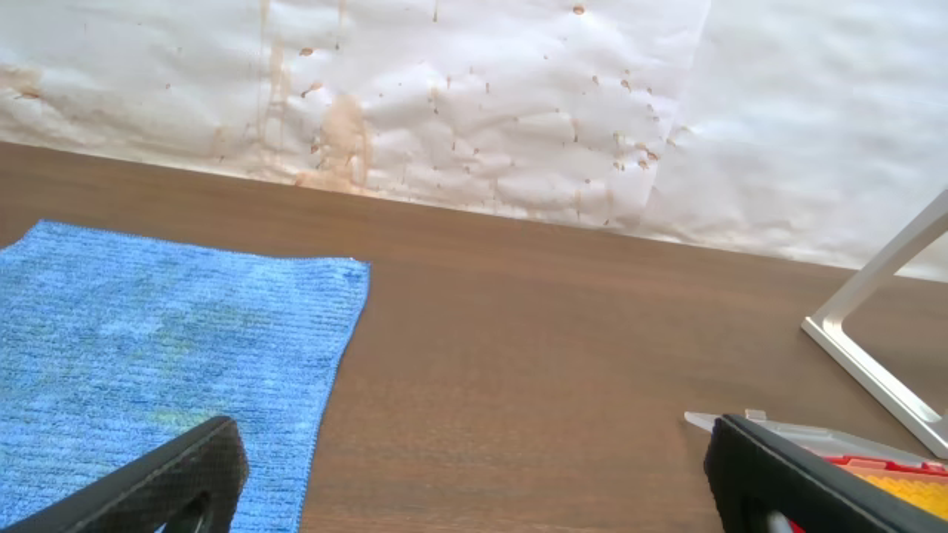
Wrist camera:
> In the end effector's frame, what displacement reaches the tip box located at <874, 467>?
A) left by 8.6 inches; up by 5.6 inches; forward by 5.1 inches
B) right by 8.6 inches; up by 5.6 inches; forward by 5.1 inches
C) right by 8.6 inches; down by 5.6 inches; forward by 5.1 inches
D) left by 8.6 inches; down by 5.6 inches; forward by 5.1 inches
C)
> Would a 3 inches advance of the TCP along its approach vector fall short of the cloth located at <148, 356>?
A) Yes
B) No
A)
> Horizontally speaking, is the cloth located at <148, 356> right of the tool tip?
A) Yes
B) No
B)
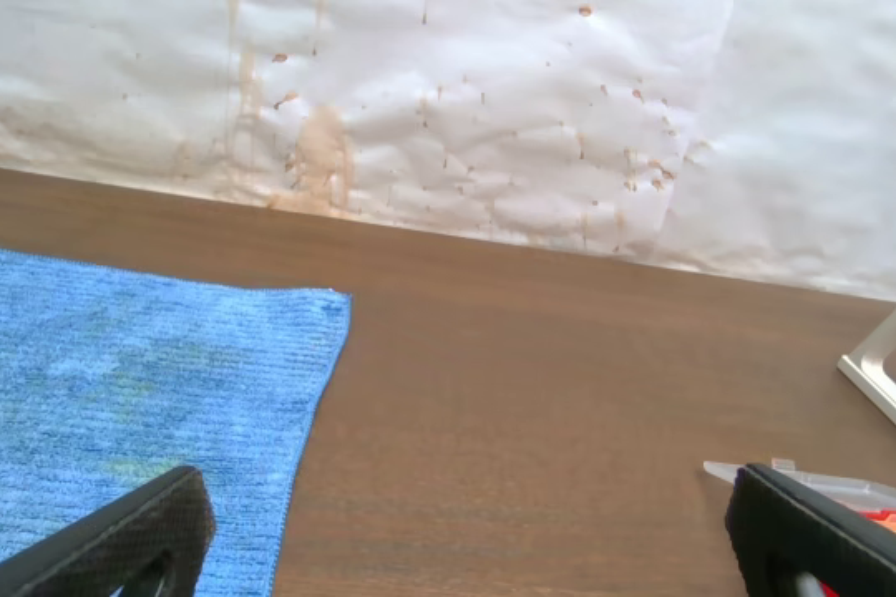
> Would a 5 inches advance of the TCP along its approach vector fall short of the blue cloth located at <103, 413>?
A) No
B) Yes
B)
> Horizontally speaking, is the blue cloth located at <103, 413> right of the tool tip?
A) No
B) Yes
A)
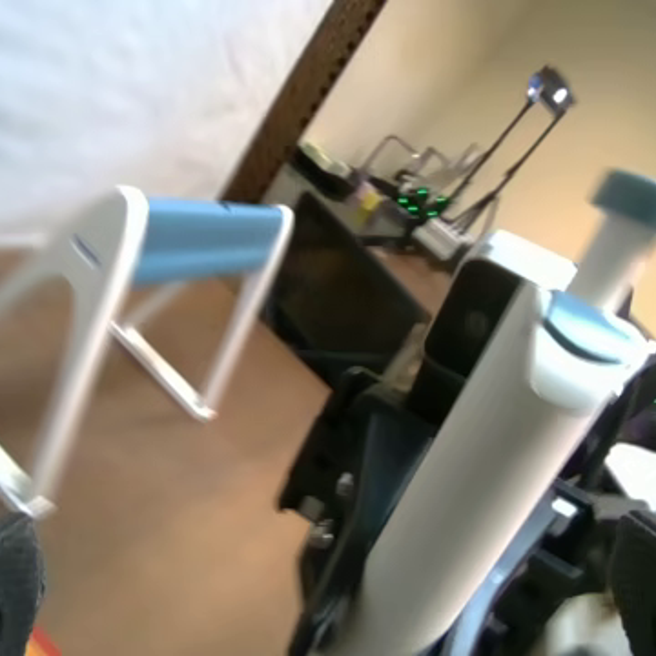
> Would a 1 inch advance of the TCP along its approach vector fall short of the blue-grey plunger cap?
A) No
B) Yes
B)
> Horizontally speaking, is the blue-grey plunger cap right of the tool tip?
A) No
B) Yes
B)
